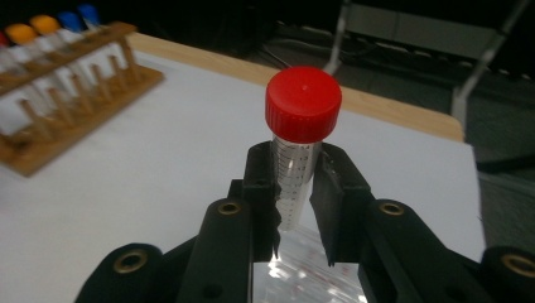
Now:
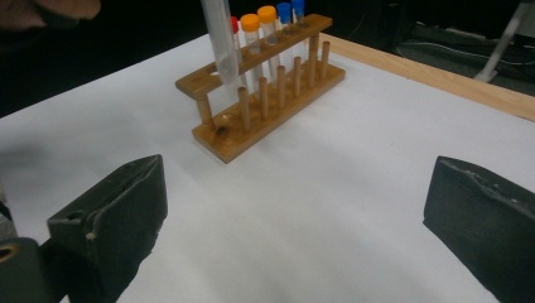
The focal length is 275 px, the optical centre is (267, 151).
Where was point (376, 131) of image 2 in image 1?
[185, 123]
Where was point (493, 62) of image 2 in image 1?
[336, 53]
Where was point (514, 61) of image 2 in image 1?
[351, 51]
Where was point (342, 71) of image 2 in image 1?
[159, 73]
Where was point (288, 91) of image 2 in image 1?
[99, 97]
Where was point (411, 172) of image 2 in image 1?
[208, 153]
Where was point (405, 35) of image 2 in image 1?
[269, 34]
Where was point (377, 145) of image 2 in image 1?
[184, 135]
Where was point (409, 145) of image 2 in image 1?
[211, 131]
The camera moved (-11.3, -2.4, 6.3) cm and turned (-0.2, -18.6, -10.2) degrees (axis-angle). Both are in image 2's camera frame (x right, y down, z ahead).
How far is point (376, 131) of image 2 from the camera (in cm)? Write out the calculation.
In image 1: (185, 123)
Lens distortion: small
With the camera's turn undone = (185, 123) rotated by (0.2, 18.6, 10.2) degrees = (282, 117)
Disparity in x = 282 − 376 = -94 px
Pixels from centre = 282 − 267 = 15 px
Depth = (focal length × move right − pixels from centre × move ahead) / disparity = (275 × (-11.3) − 15 × 6.3) / (-94) = (-3107.5 − 94.5) / (-94) = -3202 / (-94) = 34.1 cm
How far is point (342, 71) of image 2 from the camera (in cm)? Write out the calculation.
In image 1: (159, 73)
Lens distortion: small
With the camera's turn undone = (159, 73) rotated by (0.2, 18.6, 10.2) degrees = (267, 68)
Disparity in x = 267 − 342 = -75 px
Pixels from centre = 267 − 267 = 0 px
Depth = (focal length × move right − pixels from centre × move ahead) / disparity = (275 × (-11.3) − 0 × 6.3) / (-75) = (-3107.5 − 0) / (-75) = -3107.5 / (-75) = 41.4 cm
